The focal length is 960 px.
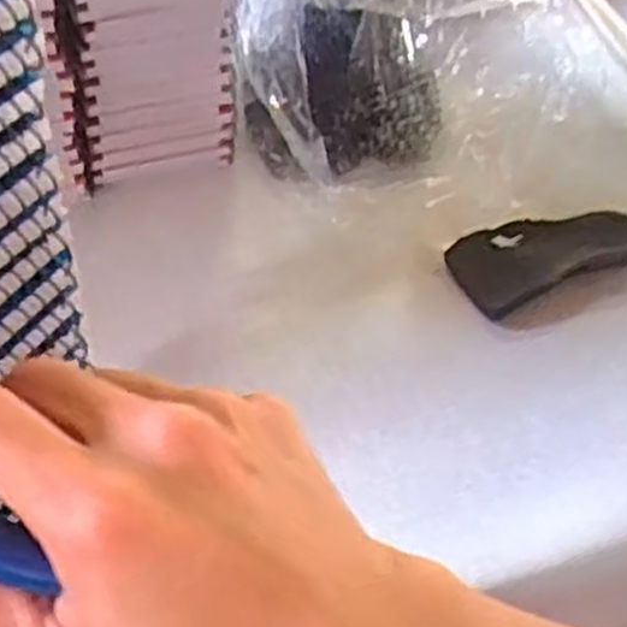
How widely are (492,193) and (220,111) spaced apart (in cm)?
17.3

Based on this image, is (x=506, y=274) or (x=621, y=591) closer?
(x=621, y=591)

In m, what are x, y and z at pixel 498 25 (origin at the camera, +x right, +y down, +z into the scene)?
(0.117, -0.181, 0.643)

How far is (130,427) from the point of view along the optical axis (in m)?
0.201

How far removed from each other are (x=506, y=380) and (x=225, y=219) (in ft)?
0.643

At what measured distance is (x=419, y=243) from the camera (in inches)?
22.60

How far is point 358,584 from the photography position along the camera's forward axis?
217mm

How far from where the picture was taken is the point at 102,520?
0.184 metres

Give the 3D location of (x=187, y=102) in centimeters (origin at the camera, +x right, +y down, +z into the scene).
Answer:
(-7.6, -12.4, 58.8)

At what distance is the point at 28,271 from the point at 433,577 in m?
0.139

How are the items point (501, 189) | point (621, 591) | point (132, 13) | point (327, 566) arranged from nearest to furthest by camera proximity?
point (327, 566) → point (621, 591) → point (132, 13) → point (501, 189)

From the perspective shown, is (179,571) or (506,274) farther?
(506,274)

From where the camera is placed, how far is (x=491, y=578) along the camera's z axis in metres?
0.436

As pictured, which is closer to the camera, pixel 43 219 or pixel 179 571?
pixel 179 571

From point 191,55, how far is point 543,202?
230mm

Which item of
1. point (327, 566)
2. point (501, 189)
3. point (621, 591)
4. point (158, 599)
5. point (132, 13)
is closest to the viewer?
point (158, 599)

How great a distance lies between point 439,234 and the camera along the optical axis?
57.8cm

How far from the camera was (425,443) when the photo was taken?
489 millimetres

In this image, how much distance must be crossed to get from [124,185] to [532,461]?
298mm

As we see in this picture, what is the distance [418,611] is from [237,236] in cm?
38.6

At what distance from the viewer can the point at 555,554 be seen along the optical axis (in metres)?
0.448

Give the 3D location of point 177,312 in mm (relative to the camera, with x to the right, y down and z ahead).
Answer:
(-77, 0, 540)

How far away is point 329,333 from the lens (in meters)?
0.531
